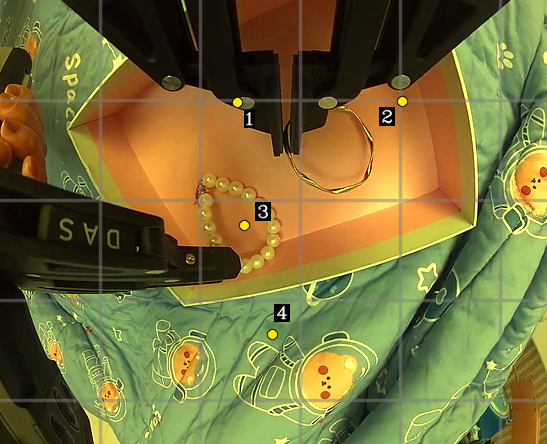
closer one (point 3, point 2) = Point 2.
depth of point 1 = 73 millimeters.
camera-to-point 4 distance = 187 millimeters.
